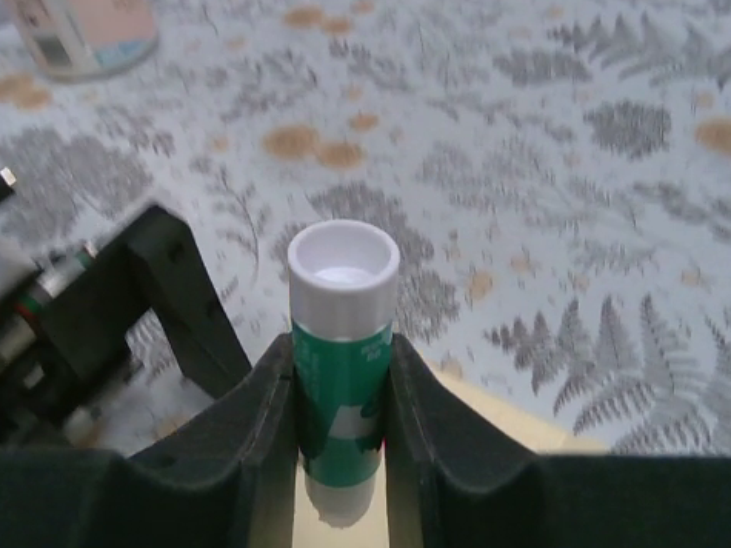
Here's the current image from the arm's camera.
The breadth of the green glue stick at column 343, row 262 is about 1.7 centimeters.
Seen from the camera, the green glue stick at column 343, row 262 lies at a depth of 10.8 centimeters.
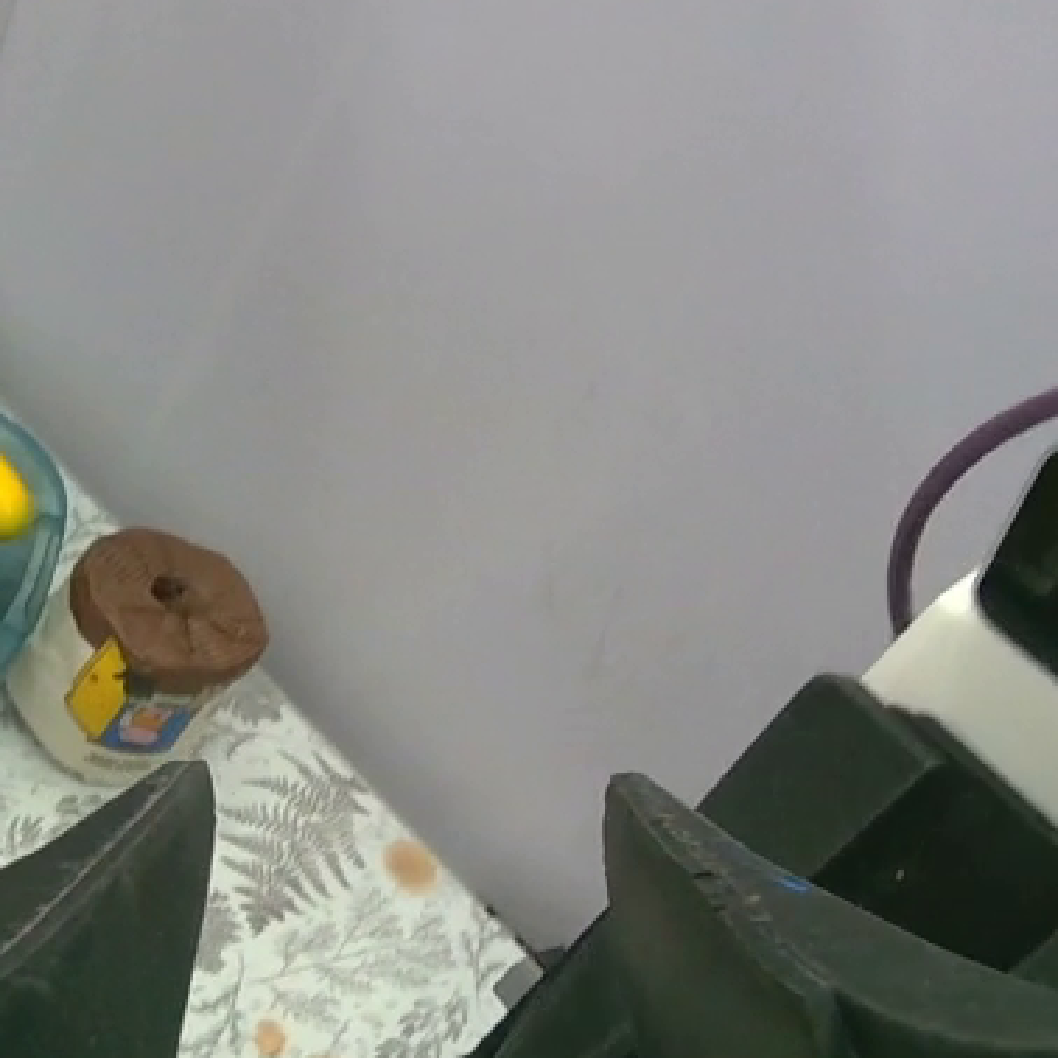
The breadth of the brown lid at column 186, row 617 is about 11.0 centimeters.
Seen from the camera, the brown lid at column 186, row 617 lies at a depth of 62.4 centimeters.
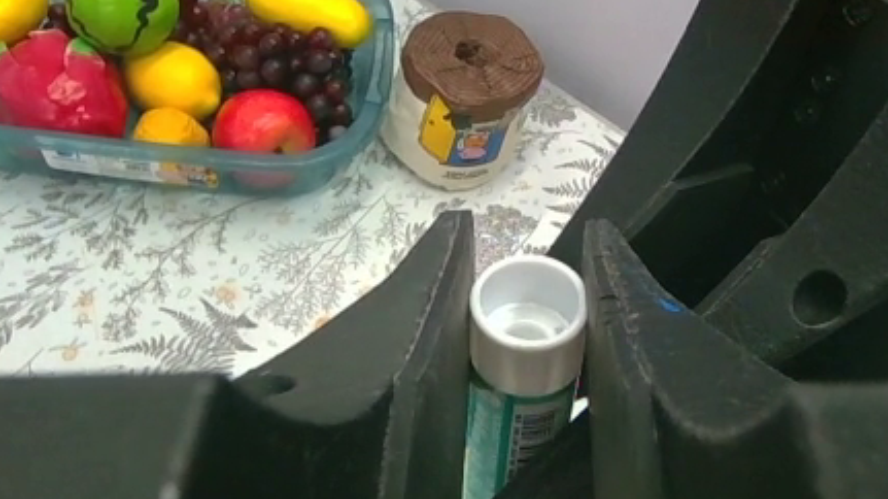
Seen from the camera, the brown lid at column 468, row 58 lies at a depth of 67.1 centimeters.
